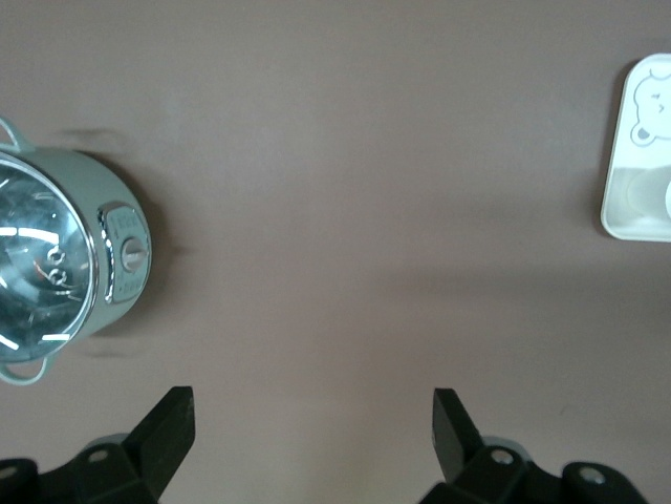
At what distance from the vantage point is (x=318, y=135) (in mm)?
525

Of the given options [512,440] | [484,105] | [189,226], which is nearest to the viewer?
[484,105]

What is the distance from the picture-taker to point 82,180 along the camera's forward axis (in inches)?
17.94

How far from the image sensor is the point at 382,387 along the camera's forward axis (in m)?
0.591

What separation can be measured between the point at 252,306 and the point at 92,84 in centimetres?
35.8

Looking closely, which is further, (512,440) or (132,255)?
(512,440)

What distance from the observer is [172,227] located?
559 mm

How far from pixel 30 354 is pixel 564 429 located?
714 mm

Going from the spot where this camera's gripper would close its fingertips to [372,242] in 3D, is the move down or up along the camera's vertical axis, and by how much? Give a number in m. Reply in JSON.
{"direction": "up", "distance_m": 0.082}

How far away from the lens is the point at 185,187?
0.547 meters

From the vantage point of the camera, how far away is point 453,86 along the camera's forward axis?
505mm

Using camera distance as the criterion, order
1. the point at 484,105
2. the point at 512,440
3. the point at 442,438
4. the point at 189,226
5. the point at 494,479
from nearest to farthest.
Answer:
the point at 494,479
the point at 442,438
the point at 484,105
the point at 189,226
the point at 512,440

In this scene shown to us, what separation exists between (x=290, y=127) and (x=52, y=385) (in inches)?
20.99

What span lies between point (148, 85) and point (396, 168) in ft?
1.114

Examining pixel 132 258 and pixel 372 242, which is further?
pixel 372 242

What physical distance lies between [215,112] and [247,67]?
71mm

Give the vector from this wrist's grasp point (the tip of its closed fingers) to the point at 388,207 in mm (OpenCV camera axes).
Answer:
(76, -127, 374)

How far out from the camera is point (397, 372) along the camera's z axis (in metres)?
0.585

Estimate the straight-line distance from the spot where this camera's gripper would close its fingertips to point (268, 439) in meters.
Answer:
0.512

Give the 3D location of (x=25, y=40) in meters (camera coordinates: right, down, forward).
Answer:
(-0.402, -0.277, 0.519)

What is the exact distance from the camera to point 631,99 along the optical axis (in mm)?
493

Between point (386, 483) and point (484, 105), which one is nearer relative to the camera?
point (484, 105)

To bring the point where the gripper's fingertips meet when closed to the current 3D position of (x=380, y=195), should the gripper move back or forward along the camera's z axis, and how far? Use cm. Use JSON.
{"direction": "forward", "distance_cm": 37.2}

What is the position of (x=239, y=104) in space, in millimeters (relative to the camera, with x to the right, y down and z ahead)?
(-128, -196, 522)

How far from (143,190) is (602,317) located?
0.652 metres

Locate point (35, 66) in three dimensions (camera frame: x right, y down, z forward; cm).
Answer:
(-39.5, -24.7, 52.5)

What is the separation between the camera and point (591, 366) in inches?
22.39
